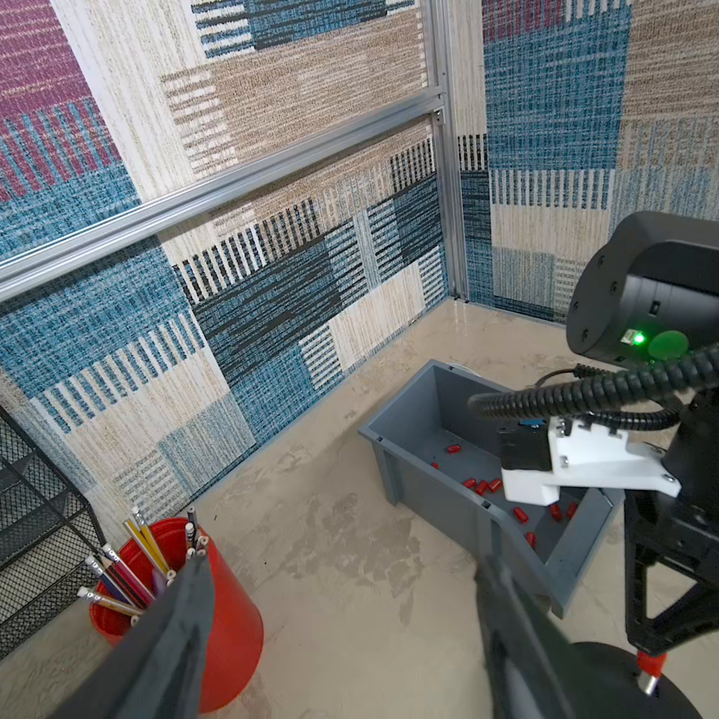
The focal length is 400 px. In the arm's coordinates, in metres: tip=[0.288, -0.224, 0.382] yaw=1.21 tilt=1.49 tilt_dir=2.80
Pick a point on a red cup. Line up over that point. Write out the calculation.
Red cup: at (236, 630)
Spot straight below the gripper: below the image
Error right in the image: about -0.182 m
Error up in the image: about 0.142 m
Image right, in the arm's axes = (cos(yaw), sin(yaw)) = (cos(1.21), sin(1.21)) = (0.353, 0.936)
Image up, in the arm's axes = (-sin(yaw), cos(yaw)) = (-0.936, 0.353)
Move = error right * image right + error up * image up = -0.182 * (0.353, 0.936) + 0.142 * (-0.936, 0.353) = (-0.197, -0.120) m
New position = tip + move = (0.288, -0.224) + (-0.197, -0.120) = (0.091, -0.344) m
Length of the move = sqrt((-0.197)^2 + (-0.120)^2) = 0.231 m
Lined up before the move (within 0.02 m)? 0.231 >= 0.02, so no
